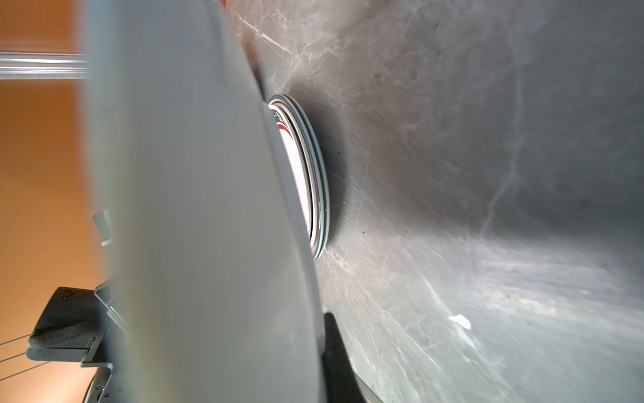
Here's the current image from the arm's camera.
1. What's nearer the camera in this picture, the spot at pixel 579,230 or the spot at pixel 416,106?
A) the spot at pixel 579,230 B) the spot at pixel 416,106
A
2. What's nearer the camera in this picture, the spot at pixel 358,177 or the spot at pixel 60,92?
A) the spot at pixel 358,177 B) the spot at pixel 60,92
A
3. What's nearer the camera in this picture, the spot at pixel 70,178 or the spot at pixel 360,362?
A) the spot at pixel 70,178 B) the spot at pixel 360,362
B
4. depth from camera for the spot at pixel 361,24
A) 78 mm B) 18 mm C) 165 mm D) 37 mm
C
